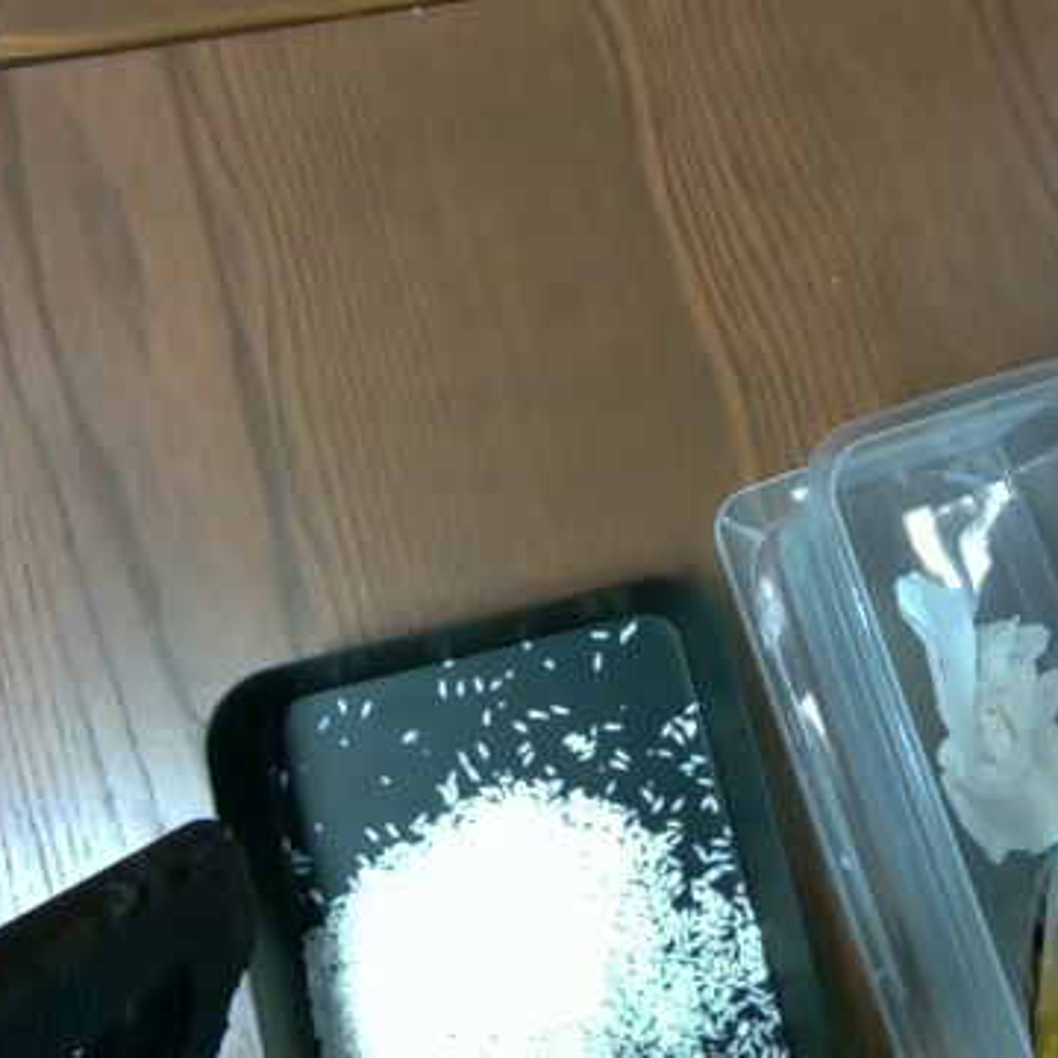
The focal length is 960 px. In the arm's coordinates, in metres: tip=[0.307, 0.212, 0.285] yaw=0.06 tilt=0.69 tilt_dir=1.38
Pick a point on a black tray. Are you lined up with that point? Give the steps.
Black tray: pixel (265, 736)
Going straight down, the gripper lands at: (517, 763)
Error right in the picture ≈ -0.096 m
Error up in the picture ≈ 0.010 m
Picture right, in the arm's axes = (cos(yaw), sin(yaw)) = (cos(0.06), sin(0.06)) = (0.998, 0.060)
Picture up, in the arm's axes = (-sin(yaw), cos(yaw)) = (-0.060, 0.998)
Move = error right × picture right + error up × picture up = -0.096 × (0.998, 0.060) + 0.010 × (-0.060, 0.998) = (-0.096, 0.004) m
Goal = tip + move = (0.307, 0.212) + (-0.096, 0.004) = (0.211, 0.216) m
Distance to move = √((-0.096)² + 0.004²) = 0.096 m
Lined up (within 0.02 m)? 0.096 ≥ 0.02, so no
